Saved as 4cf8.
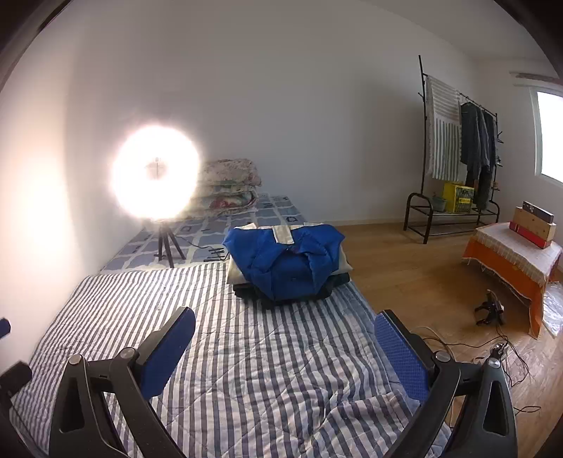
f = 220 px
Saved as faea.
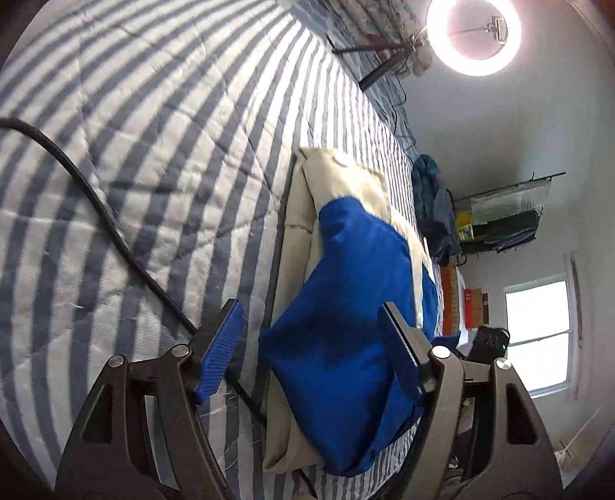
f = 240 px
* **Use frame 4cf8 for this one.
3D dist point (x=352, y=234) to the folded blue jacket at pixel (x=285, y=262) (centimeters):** 141.8
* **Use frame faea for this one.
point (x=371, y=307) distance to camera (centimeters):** 14.2
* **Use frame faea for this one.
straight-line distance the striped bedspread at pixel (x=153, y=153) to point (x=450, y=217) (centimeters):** 75.9
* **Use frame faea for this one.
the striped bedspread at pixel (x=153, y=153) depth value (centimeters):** 9.5
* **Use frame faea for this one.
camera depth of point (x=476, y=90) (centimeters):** 113.2
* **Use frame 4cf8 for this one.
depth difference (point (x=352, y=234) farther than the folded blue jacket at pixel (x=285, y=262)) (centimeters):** 127.9
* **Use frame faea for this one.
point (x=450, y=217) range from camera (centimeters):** 64.2
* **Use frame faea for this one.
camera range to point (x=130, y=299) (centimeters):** 7.9
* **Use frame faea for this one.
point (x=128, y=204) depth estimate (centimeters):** 8.3
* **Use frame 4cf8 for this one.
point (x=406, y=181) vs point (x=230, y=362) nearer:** point (x=230, y=362)
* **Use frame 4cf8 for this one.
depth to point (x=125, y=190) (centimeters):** 61.2
